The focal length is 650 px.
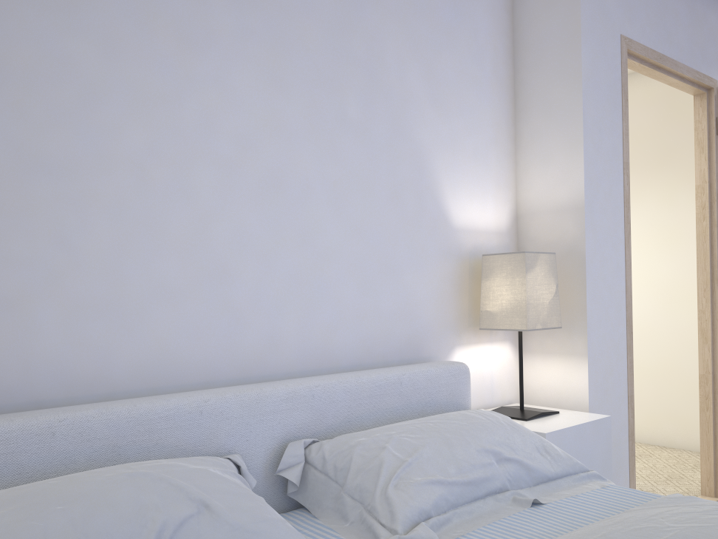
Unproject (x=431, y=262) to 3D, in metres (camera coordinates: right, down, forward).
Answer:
(0.26, -0.03, 2.32)

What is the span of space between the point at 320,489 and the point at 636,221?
11.6 feet

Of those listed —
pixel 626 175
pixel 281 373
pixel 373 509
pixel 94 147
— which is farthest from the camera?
pixel 626 175

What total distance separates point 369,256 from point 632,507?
105 centimetres

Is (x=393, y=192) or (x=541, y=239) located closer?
(x=393, y=192)

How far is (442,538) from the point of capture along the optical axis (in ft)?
4.67

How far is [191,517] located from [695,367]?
3833 mm

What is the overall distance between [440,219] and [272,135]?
0.73 meters

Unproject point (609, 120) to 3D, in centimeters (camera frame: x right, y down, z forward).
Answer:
(97, -57, 257)

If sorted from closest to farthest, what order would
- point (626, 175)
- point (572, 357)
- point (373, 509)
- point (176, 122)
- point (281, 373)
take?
point (373, 509) → point (176, 122) → point (281, 373) → point (572, 357) → point (626, 175)

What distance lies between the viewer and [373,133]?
7.12ft

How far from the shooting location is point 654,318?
4334mm

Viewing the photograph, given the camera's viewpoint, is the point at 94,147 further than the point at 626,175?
No

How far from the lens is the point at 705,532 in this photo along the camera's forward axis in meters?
1.26

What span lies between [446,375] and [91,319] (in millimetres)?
1094

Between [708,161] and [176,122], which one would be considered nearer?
[176,122]

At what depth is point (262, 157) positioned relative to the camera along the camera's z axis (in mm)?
1888

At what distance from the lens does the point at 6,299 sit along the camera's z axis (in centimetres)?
144

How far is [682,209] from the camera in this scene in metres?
4.22

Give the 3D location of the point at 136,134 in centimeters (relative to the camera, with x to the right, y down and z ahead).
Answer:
(-56, -34, 165)

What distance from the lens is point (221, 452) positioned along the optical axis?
1.57 metres

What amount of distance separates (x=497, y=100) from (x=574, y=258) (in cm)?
69

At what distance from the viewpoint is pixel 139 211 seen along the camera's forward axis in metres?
1.64
